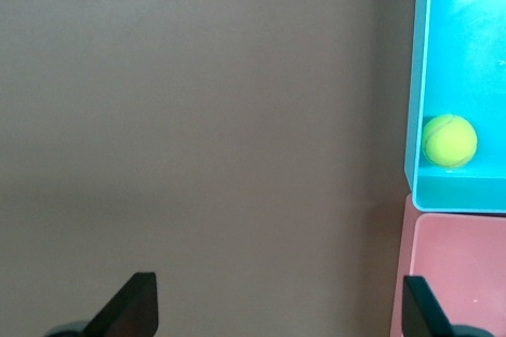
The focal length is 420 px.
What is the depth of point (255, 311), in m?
0.601
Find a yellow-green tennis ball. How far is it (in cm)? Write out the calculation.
Location: (449, 138)
Edges: (450, 115), (450, 167)
Apparent span = 167 - 115 = 52 px
Physical span ≈ 6.3 cm
Depth = focal length · physical span / apparent span = 420 · 6.3 / 52 = 50.9 cm
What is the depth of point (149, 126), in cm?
55.2
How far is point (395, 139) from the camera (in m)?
0.547
